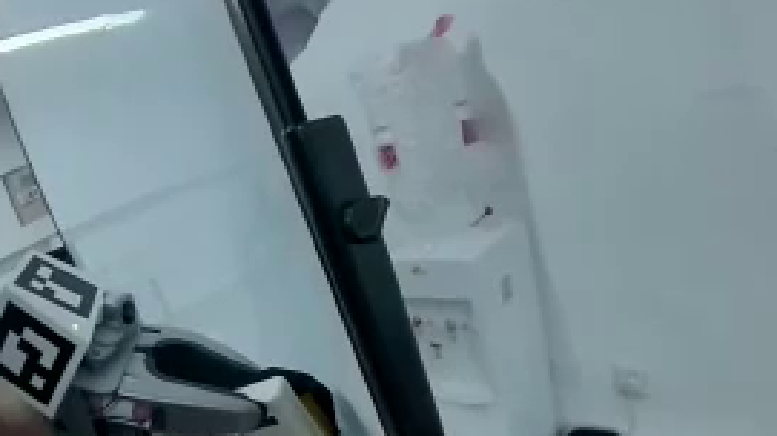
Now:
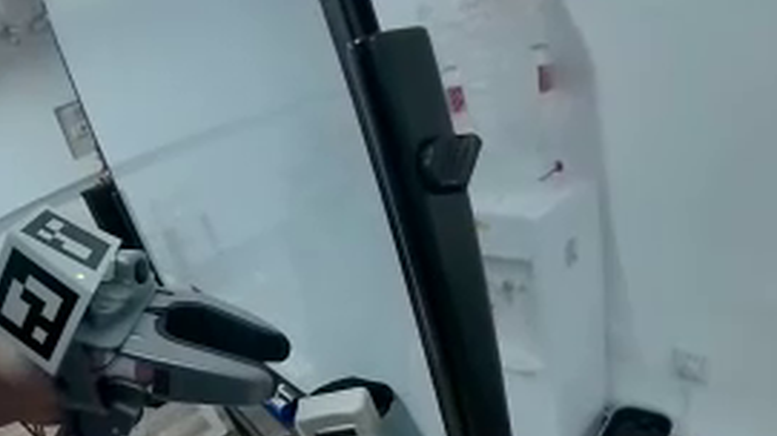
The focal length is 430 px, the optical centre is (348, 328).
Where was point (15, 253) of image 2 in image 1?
[10, 305]
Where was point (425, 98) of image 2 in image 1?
[345, 171]
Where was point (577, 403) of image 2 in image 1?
[530, 430]
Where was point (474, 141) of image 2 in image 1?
[383, 201]
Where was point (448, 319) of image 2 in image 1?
[377, 345]
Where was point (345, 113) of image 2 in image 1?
[282, 183]
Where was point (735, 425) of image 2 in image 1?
[683, 435]
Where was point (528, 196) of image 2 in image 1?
[462, 241]
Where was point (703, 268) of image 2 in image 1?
[631, 290]
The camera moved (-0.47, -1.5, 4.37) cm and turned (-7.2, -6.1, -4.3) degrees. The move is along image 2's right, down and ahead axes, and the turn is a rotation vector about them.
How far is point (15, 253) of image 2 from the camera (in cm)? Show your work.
Same point in image 1: (10, 305)
Lens distortion: too large to triangulate
Depth by eye: about 21.7 cm
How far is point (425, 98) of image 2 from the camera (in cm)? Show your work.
Same point in image 1: (345, 171)
Lens distortion: too large to triangulate
Depth by eye: about 16.7 cm
